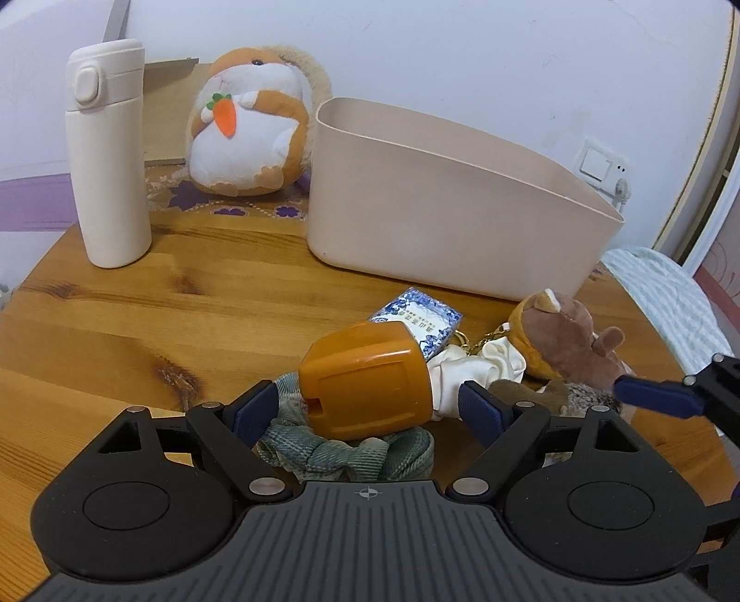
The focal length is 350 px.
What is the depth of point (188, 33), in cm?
32.4
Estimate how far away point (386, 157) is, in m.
0.213
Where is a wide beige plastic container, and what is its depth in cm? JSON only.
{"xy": [417, 197], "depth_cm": 23.4}
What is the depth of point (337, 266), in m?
0.291
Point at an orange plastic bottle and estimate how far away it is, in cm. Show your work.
Pixel: (363, 379)
Edges: (304, 397), (425, 364)
Span in the image = √((425 − 304)² + (397 − 364)²) = 125 px
True span ≈ 4.8 cm
Distance from the camera = focal length × true span / span in the image = 350 × 4.8 / 125 = 13.4 cm
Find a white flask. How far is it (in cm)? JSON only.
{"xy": [96, 184], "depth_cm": 18.1}
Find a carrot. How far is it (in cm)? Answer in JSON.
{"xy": [222, 105], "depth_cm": 27.4}
